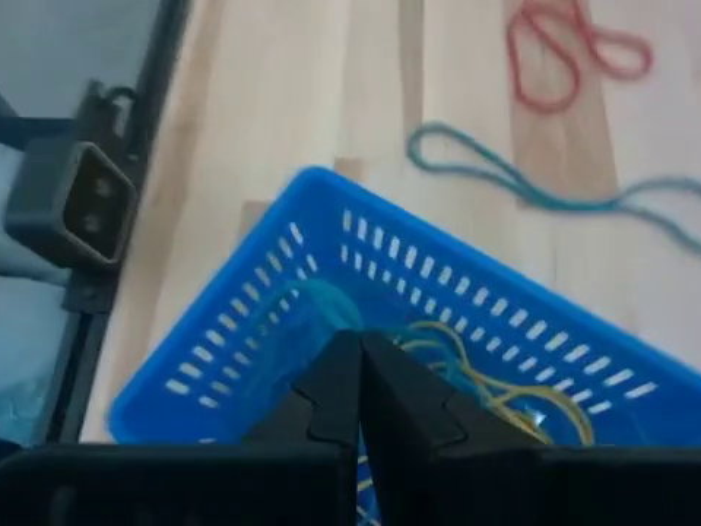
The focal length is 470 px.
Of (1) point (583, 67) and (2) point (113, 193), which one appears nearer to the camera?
(2) point (113, 193)

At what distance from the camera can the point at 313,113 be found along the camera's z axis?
0.828 feet

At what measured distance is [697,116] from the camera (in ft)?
0.800

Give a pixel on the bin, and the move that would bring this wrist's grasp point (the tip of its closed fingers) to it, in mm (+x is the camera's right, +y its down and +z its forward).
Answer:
(276, 295), offset (-32, -6, 80)

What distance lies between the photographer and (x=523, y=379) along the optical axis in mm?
186

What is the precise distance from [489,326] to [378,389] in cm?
10.6

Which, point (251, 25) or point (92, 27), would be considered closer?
point (251, 25)

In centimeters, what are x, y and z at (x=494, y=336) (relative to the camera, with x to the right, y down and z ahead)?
(5.3, 2.8, 18.2)

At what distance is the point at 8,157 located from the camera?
505mm

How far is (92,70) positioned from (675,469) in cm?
158.3

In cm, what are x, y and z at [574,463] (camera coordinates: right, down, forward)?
(1.7, 1.5, 3.7)

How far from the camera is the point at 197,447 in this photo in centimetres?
3.5

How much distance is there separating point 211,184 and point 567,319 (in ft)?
0.566

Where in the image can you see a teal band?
[314, 310]

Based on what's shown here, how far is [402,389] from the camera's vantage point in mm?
76

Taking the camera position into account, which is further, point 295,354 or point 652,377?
point 295,354

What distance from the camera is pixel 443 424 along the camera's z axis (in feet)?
0.213

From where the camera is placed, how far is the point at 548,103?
250 millimetres

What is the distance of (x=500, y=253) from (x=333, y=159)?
0.302ft
